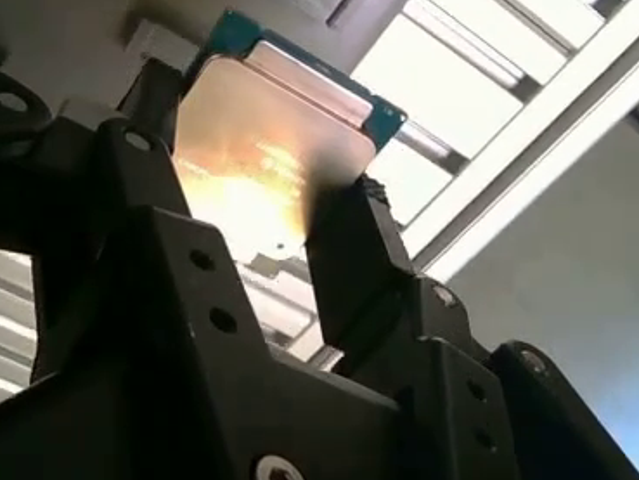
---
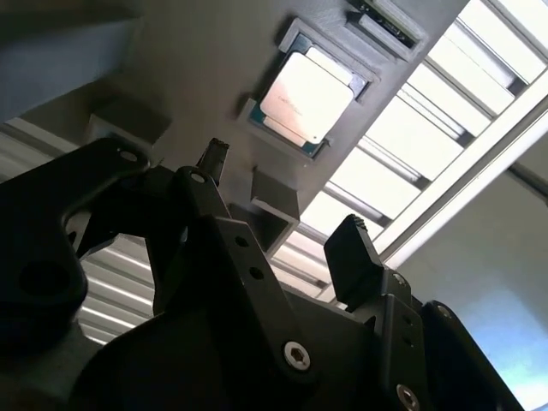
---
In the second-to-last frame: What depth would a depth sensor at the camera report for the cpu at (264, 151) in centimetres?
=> 13.8 cm
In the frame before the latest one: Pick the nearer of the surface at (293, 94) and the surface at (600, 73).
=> The surface at (293, 94)
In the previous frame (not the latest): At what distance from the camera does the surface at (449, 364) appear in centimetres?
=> 9.8 cm
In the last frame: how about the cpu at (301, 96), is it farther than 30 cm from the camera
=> No
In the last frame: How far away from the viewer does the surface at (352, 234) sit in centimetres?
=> 14.4 cm
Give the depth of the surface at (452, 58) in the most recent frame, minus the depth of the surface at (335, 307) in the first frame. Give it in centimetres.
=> 6.3 cm
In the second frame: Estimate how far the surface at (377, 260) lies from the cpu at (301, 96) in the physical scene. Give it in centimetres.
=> 10.3 cm
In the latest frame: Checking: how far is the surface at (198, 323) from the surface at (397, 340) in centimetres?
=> 4.7 cm
